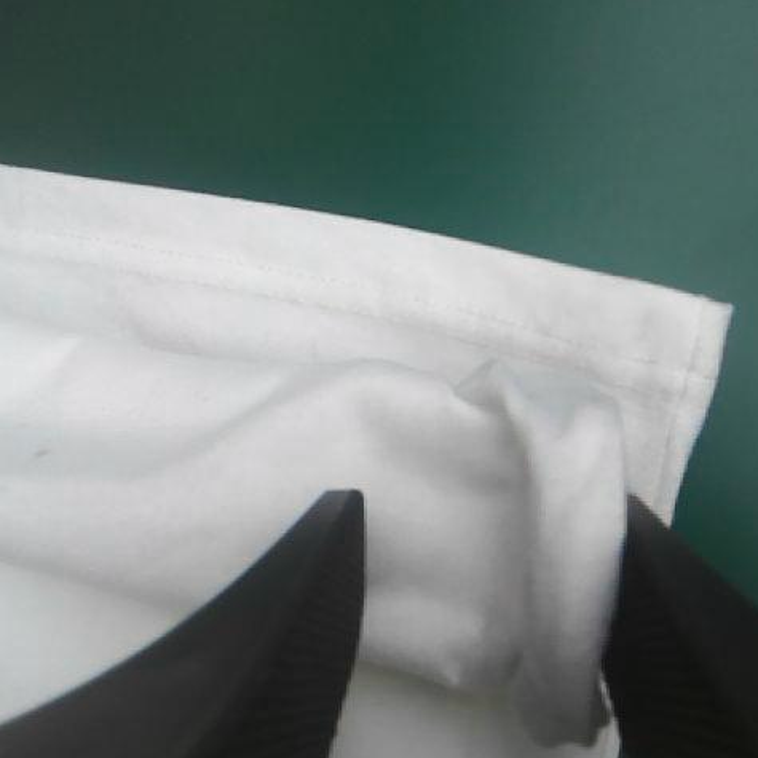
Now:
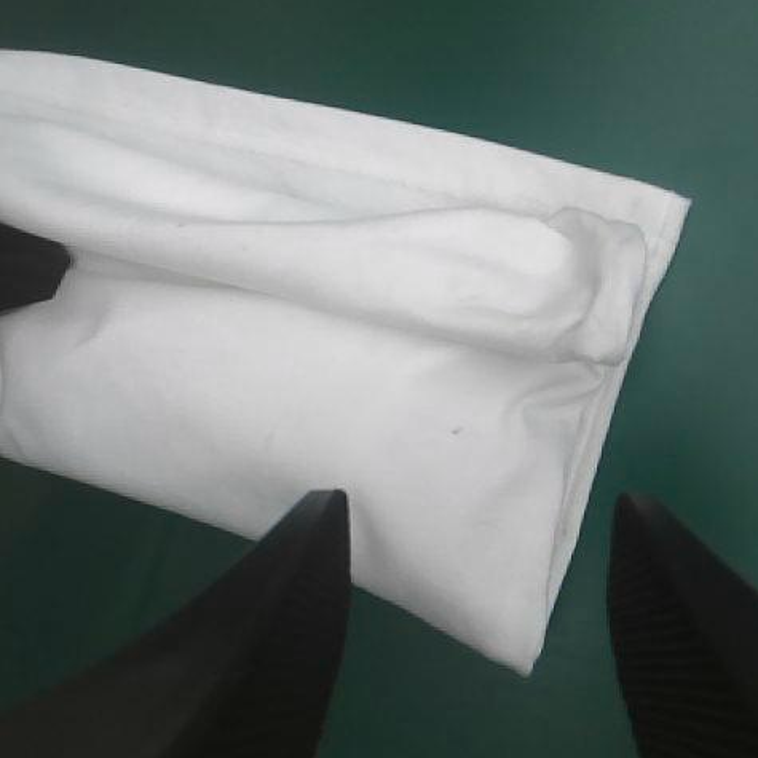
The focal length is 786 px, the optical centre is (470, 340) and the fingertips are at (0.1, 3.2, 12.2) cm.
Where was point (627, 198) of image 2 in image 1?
[634, 310]
